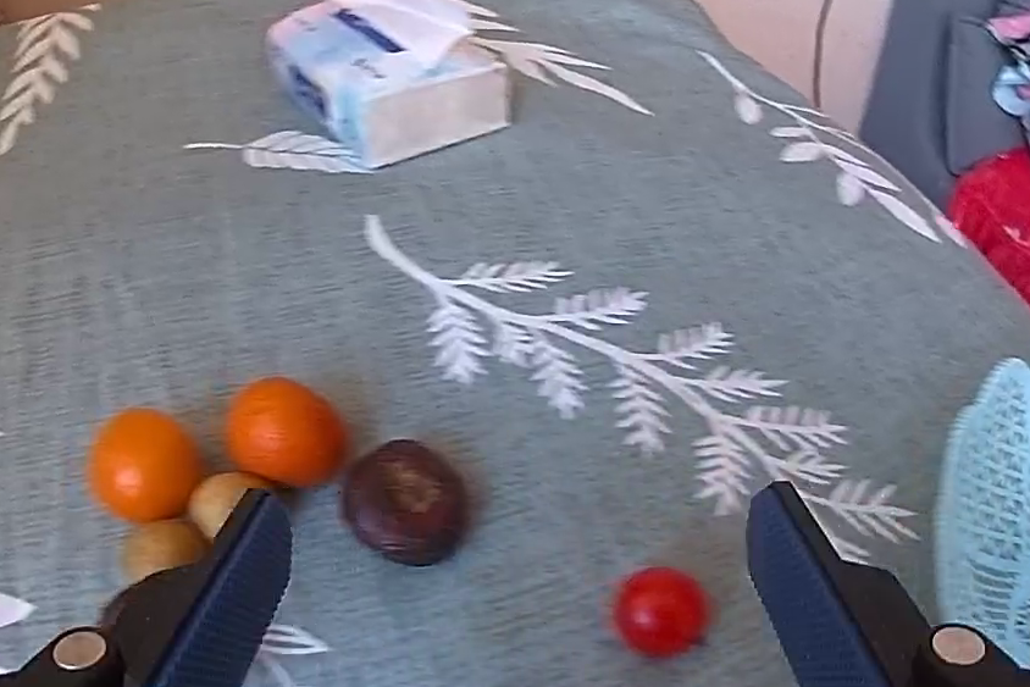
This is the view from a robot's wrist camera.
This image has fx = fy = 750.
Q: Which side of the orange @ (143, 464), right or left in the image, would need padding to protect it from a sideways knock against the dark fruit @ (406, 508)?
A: right
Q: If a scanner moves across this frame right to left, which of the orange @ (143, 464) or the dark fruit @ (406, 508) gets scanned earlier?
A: the dark fruit
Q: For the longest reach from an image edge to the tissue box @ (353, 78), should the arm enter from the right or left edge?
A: right
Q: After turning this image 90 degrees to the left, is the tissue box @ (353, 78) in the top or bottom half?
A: bottom
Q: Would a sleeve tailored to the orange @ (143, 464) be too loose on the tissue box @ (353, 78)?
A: no
